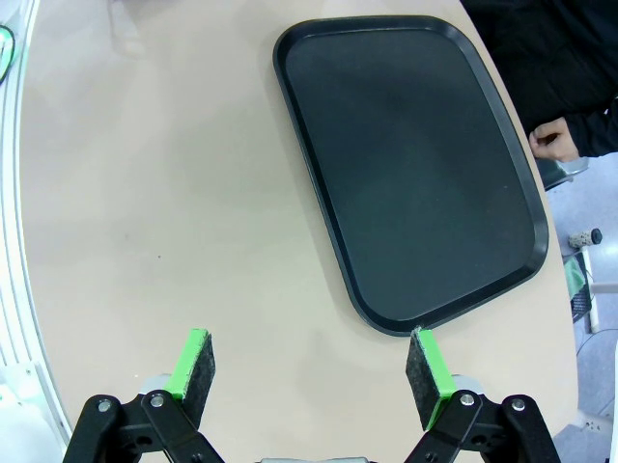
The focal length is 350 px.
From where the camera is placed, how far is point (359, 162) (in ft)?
1.10

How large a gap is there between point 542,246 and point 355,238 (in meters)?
0.24

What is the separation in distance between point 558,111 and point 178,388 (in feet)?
2.08

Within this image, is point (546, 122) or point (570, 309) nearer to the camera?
point (570, 309)

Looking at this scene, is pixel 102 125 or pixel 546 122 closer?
pixel 102 125

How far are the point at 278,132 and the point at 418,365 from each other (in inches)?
10.60

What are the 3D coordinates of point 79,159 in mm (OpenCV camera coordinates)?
(-231, -81, 291)

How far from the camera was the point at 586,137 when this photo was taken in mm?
432

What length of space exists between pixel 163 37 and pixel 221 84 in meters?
0.10

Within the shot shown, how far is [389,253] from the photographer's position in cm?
32.9

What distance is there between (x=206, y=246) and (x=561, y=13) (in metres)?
0.56

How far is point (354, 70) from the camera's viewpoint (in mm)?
347

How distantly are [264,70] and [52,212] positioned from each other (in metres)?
0.26

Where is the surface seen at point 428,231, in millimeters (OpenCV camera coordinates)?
(119, -9, 339)

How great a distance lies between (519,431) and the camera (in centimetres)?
7.2

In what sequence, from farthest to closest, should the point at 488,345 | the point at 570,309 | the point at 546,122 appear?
the point at 546,122 → the point at 570,309 → the point at 488,345

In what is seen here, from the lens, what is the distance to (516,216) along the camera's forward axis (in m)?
0.36

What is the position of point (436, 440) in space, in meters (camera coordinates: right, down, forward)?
(0.032, 0.050, 0.074)

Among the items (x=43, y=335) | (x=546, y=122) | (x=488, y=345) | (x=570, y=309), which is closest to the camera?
(x=43, y=335)

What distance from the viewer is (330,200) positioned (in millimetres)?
325

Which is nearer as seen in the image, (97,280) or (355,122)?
(97,280)

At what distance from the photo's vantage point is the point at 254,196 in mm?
317

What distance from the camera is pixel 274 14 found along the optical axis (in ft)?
1.13
